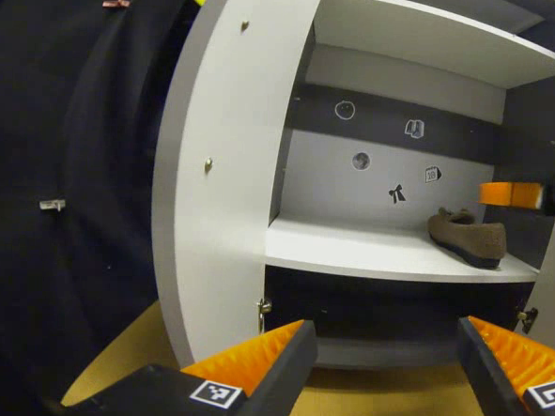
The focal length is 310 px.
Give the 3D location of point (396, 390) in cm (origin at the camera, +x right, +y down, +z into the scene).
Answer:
(19.2, 42.4, 46.9)

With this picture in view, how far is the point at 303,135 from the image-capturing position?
0.642 meters

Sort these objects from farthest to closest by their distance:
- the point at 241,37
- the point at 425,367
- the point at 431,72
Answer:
the point at 431,72 → the point at 425,367 → the point at 241,37

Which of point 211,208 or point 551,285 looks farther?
point 551,285

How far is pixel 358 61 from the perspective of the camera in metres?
0.578

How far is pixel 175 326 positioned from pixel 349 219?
54.4cm

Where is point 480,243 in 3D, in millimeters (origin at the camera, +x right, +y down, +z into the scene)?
(324, 75, 406)

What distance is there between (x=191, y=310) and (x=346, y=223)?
0.514 m

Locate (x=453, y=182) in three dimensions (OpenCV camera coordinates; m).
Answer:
(0.388, -0.062, 0.584)

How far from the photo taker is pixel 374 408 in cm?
42.4

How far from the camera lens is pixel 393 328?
20.31 inches

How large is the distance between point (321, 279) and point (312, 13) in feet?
2.004

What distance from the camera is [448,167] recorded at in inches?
22.79

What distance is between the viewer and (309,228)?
573 millimetres

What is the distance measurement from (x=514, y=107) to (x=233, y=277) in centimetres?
67.4

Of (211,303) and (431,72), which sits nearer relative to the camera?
(211,303)

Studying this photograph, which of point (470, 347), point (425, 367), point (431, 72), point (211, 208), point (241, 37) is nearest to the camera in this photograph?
point (470, 347)

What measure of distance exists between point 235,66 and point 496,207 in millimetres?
638

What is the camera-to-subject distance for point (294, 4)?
0.230m

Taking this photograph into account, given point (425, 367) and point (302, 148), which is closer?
point (425, 367)

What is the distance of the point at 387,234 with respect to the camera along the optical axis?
58.3 centimetres

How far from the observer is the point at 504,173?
0.508 metres

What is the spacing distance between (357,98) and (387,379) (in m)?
0.692
